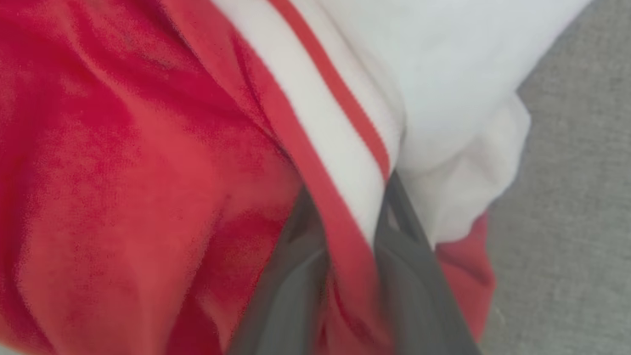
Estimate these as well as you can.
**Question:** The spot at (x=571, y=340): less than 20 cm from camera? Answer yes or no.
**Answer:** Yes

**Question:** What is the Euclidean distance between the spot at (x=589, y=88) and the spot at (x=515, y=310)? Use a full sentence.
**Answer:** Measured point to point, the spot at (x=589, y=88) and the spot at (x=515, y=310) are 6.8 cm apart.

**Question:** So how far away from us is the spot at (x=521, y=264) in this picture? Use a full sentence.
**Answer:** The distance from the camera to the spot at (x=521, y=264) is 11.6 cm.

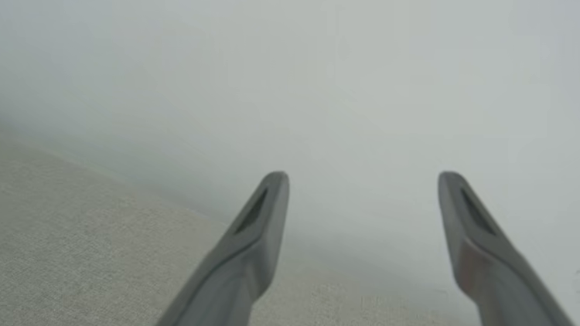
**Question:** The spot at (x=539, y=115): less than 21 cm from camera? Answer yes or no.
**Answer:** No

**Question:** What is the Euclidean distance between the spot at (x=448, y=84) and the spot at (x=252, y=128)? Use a full sentence.
**Answer:** Measured point to point, the spot at (x=448, y=84) and the spot at (x=252, y=128) are 27.9 cm apart.

**Question:** So how far away from us is the spot at (x=97, y=228) in this picture? Use a full sentence.
**Answer:** The distance from the camera to the spot at (x=97, y=228) is 38.7 cm.

